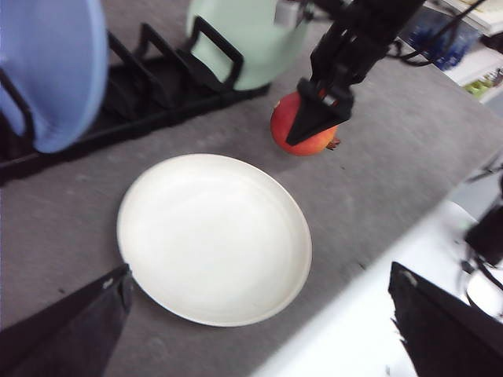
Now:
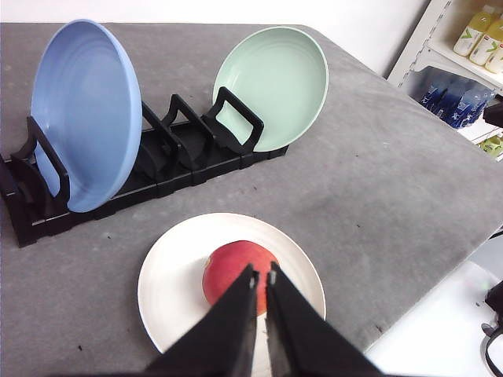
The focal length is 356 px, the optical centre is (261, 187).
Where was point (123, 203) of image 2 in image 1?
[95, 143]
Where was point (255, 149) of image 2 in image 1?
[235, 87]
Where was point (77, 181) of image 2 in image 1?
[43, 120]
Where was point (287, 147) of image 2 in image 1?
[269, 86]
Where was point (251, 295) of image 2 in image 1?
on the gripper
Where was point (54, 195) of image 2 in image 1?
[19, 134]
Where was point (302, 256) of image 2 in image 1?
[286, 197]
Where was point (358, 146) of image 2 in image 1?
hidden
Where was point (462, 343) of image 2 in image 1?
[439, 277]
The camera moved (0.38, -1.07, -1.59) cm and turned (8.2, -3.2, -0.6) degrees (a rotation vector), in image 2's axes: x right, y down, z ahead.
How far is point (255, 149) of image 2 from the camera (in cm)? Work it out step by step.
Same point in image 1: (235, 87)
Lens distortion: small
Corrected for the turn = (235, 87) rotated by (-8.2, 3.2, 0.6) degrees = (256, 140)
Parallax in y = 140 - 149 = -9 px, too small to triangulate
Depth ≈ 55.8 cm
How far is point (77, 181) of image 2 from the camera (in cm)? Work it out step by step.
Same point in image 1: (43, 120)
Lens distortion: small
Corrected for the turn = (43, 120) rotated by (-8.2, 3.2, 0.6) degrees = (73, 171)
Parallax in y = 171 - 181 = -10 px
Pixels from centre = 171 - 187 = -16 px
Depth = (focal length × move down - pixels from centre × move ahead) / parallax = (356 × (-1.07) - (-16) × (-1.59)) / (-10) = (-380.92 - 25.44) / (-10) = -406.36 / (-10) = 40.6 cm
